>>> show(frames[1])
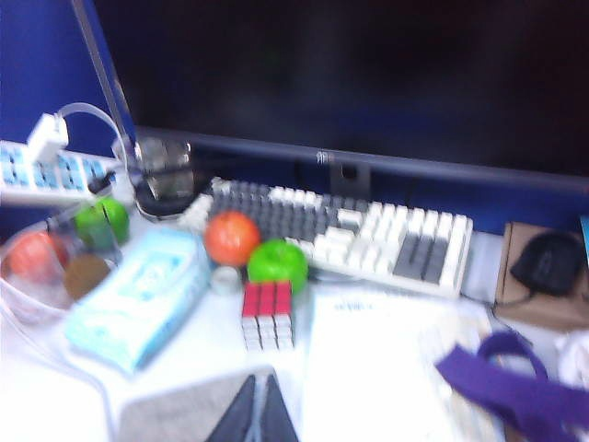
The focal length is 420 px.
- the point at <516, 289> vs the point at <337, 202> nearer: the point at <516, 289>
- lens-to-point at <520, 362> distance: 43.9 cm
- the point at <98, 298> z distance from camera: 53.8 cm
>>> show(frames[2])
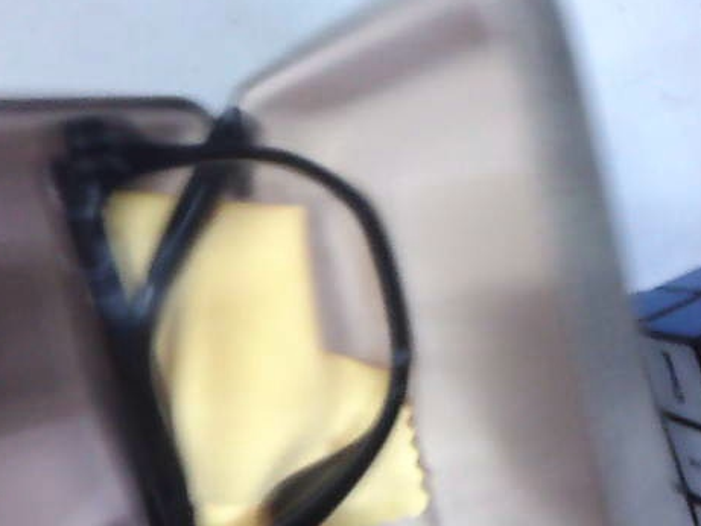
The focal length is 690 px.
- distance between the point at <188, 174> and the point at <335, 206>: 2.7 cm
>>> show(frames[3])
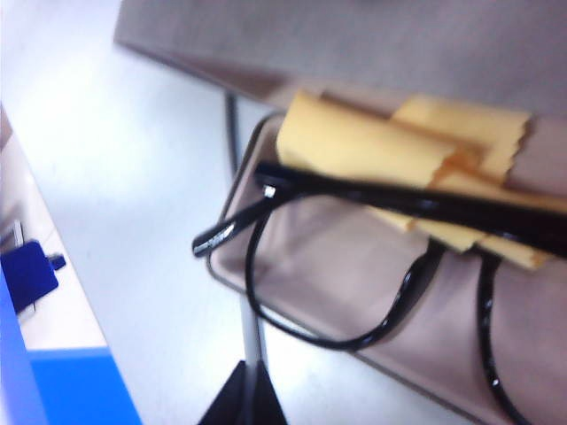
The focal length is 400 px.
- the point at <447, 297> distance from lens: 11.5 cm
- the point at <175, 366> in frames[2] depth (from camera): 11.5 cm
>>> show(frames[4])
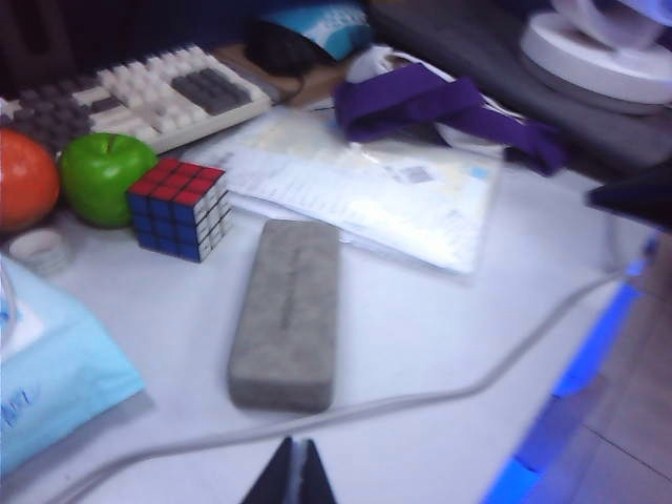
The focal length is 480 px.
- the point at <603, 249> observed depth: 42.2 cm
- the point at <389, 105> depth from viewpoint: 50.0 cm
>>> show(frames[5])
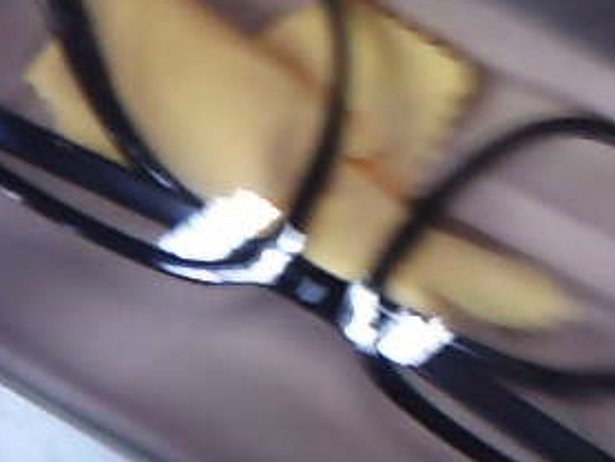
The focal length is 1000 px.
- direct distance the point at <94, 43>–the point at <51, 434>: 7.9 cm
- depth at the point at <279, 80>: 16.3 cm
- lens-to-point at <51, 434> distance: 20.2 cm
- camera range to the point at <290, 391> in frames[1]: 44.7 cm
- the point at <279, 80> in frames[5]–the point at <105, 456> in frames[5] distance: 8.5 cm
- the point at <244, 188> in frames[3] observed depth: 15.4 cm
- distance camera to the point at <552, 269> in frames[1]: 48.6 cm
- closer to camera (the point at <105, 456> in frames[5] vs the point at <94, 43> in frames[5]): the point at <94, 43> in frames[5]
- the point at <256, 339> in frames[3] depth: 15.3 cm
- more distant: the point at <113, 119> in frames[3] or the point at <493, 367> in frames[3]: the point at <113, 119> in frames[3]
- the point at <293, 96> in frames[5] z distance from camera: 16.3 cm
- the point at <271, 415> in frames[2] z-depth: 11.8 cm
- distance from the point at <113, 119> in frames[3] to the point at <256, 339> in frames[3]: 14.5 cm
